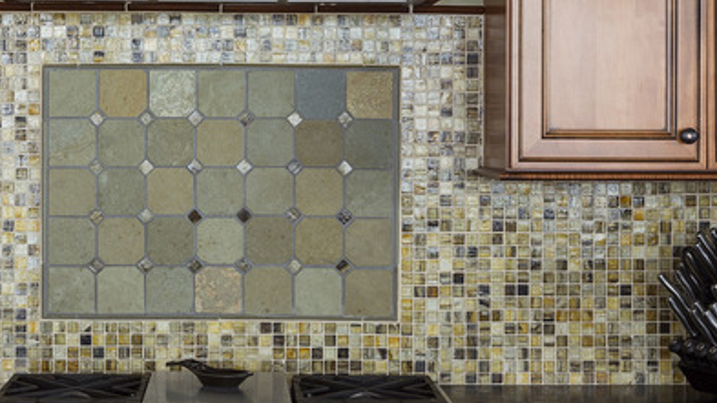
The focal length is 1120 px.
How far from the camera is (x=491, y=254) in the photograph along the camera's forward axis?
272cm

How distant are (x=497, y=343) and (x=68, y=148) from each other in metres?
1.13

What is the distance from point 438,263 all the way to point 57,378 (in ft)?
3.07

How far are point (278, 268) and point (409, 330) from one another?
1.14 feet

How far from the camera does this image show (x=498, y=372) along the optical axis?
2729mm

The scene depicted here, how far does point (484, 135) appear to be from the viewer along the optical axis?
2657 mm

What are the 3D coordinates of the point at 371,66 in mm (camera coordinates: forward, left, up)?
(2683, -28, 320)

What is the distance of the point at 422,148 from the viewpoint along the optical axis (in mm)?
2702

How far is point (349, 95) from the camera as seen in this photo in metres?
2.69

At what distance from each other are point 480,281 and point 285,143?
57 centimetres

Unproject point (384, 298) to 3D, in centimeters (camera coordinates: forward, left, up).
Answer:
(271, -6, -23)

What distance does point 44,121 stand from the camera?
8.53 feet

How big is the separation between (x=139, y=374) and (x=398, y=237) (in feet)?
2.28

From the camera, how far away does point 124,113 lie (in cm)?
263

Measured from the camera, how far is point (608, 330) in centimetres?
276

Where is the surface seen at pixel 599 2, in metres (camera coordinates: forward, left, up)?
(2.41, -0.49, 0.41)

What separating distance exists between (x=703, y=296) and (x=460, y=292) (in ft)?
1.75

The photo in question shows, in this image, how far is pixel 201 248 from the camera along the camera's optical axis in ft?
8.73
